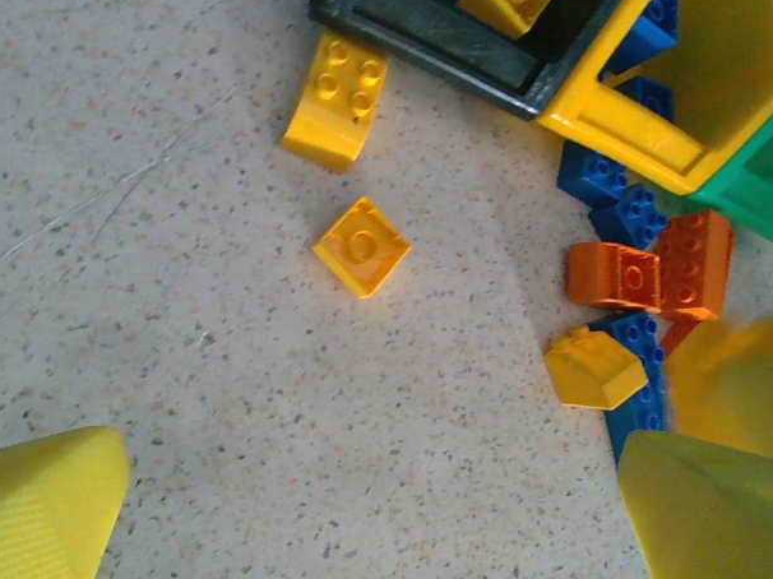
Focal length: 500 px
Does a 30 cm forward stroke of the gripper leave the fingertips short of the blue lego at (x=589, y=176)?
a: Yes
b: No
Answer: b: No
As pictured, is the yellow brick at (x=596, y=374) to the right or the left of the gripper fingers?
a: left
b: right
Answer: b: right
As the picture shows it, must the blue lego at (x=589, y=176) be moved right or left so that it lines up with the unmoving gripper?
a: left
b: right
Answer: a: left
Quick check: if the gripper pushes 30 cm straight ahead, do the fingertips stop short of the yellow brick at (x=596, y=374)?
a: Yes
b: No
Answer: b: No
